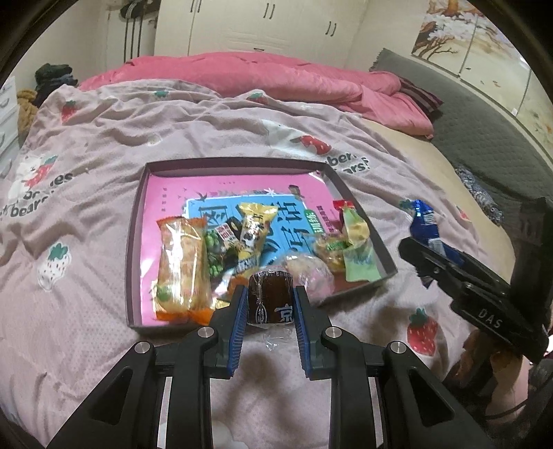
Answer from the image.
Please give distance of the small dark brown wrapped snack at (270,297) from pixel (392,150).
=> around 23.7 inches
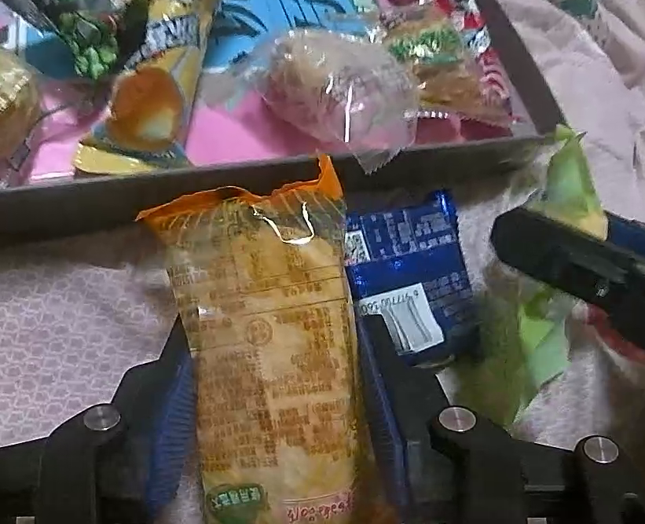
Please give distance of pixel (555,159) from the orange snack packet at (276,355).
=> around 4.6 inches
